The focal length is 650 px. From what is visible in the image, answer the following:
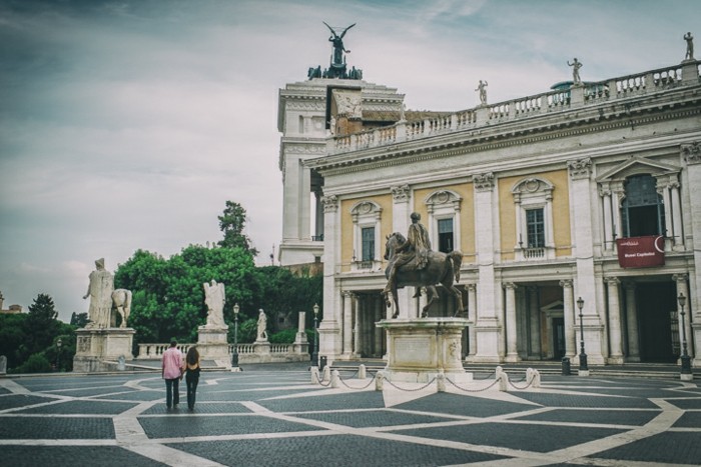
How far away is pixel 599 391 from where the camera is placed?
61.9 ft

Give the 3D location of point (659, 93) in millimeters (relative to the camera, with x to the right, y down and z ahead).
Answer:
(14295, -6487, 30078)

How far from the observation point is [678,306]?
1187 inches

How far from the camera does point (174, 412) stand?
13648 mm

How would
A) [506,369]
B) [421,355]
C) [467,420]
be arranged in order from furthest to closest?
[506,369], [421,355], [467,420]

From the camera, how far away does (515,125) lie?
3422cm

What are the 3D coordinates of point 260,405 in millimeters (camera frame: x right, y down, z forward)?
(-2074, 3985, 15039)

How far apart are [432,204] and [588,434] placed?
27558mm

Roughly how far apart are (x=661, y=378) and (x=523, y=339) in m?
10.4

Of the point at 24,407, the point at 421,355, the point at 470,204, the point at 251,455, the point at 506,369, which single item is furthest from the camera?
the point at 470,204

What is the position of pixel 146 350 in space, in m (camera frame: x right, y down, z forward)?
(-11.70, 6.73, 37.31)

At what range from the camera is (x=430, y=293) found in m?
19.0

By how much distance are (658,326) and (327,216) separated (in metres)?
20.0

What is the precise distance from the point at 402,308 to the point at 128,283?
23682 millimetres

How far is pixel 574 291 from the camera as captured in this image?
1281 inches

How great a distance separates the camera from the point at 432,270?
61.9 ft

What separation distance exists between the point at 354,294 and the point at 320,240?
1114 inches

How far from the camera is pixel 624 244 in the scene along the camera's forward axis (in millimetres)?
30891

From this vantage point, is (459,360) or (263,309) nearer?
(459,360)

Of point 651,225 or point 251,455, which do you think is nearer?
point 251,455

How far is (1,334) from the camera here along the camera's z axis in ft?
173

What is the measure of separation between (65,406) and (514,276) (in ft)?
81.2

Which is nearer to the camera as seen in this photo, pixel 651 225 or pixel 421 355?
pixel 421 355
